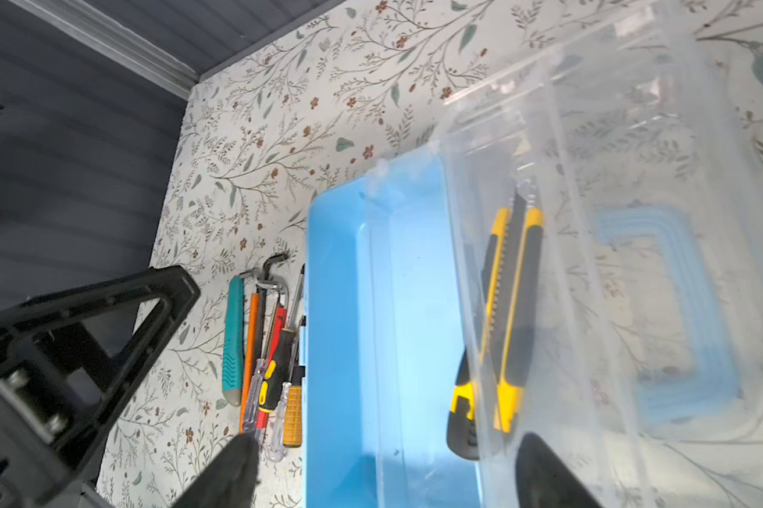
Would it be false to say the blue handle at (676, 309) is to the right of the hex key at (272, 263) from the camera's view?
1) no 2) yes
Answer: 1
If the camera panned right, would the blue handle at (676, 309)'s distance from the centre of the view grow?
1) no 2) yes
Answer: 1
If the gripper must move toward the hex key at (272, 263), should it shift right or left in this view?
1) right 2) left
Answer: 2
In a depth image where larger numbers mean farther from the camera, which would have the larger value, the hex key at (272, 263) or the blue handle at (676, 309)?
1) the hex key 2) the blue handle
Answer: 1
